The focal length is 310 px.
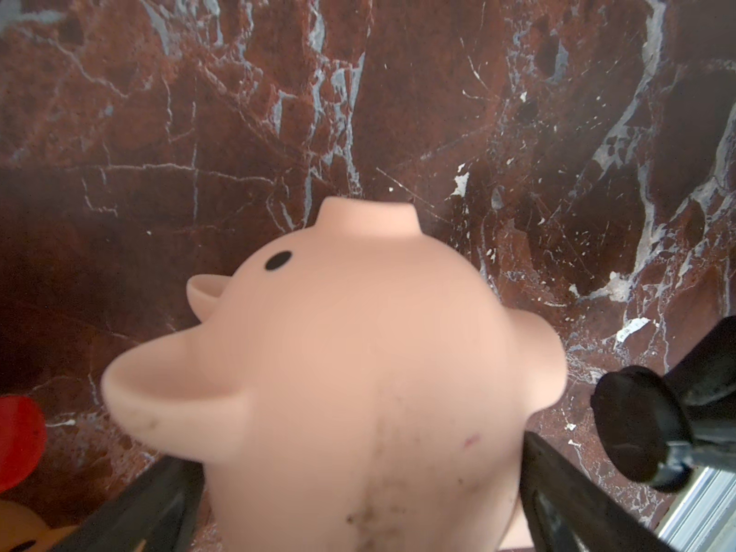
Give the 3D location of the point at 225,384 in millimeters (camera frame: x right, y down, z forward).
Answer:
(-29, 21, 63)

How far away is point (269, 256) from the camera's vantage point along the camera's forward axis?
7.8 cm

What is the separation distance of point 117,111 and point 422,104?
128 millimetres

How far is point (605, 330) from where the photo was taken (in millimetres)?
206

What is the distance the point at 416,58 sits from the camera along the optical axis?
0.466ft

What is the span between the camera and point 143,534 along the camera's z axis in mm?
68

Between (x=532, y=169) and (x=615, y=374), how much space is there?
10.6 cm

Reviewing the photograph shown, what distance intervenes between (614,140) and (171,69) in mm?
225

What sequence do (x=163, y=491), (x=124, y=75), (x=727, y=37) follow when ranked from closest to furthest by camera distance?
(x=163, y=491) → (x=124, y=75) → (x=727, y=37)

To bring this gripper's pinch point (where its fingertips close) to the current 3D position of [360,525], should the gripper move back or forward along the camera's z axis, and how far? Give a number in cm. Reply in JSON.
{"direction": "back", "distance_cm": 3.5}

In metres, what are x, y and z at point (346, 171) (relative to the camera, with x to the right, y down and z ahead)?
(-0.010, -0.046, 0.144)

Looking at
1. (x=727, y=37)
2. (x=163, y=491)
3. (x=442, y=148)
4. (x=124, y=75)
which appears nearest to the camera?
(x=163, y=491)

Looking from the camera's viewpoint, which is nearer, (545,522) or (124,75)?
(545,522)

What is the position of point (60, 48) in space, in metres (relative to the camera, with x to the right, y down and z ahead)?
(-0.112, -0.078, 0.109)

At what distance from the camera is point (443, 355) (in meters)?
0.066

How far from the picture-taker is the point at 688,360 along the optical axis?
0.397 feet

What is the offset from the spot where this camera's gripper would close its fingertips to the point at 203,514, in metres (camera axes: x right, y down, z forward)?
(-0.084, 0.066, 0.064)

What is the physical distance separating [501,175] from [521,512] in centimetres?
13.8

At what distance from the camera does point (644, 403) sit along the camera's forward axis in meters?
0.097

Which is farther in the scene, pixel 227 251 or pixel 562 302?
pixel 562 302

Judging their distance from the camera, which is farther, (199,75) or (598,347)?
(598,347)

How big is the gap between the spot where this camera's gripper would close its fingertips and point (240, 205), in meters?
0.103

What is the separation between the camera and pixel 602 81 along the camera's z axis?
169 mm

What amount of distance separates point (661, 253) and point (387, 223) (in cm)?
22.3

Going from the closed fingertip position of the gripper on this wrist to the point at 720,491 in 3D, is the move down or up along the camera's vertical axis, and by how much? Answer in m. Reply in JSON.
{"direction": "down", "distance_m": 0.124}

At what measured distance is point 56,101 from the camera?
11.1cm

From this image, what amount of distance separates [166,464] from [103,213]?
9.9 cm
